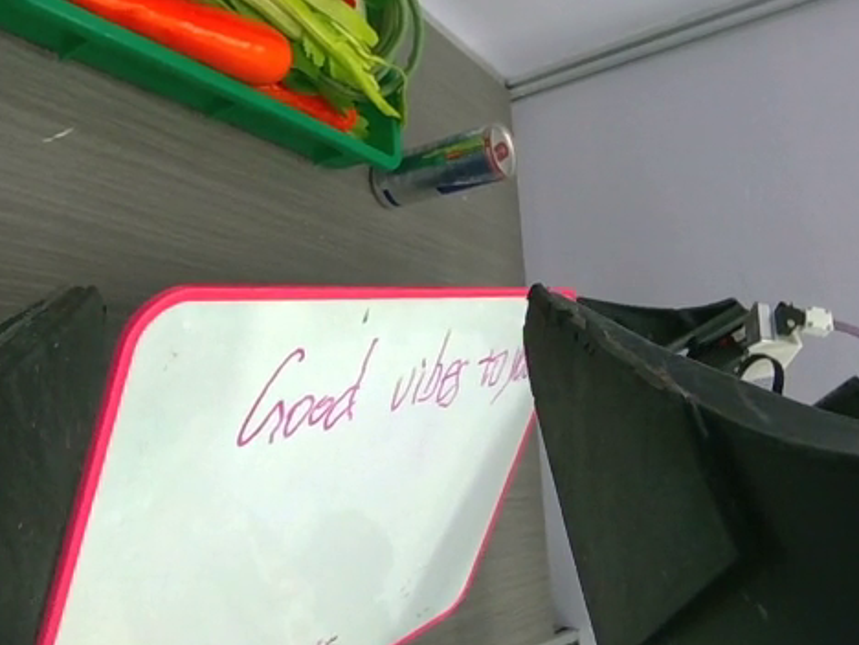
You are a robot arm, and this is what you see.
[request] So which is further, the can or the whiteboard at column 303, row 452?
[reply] the can
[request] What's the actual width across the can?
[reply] Maybe 5cm.
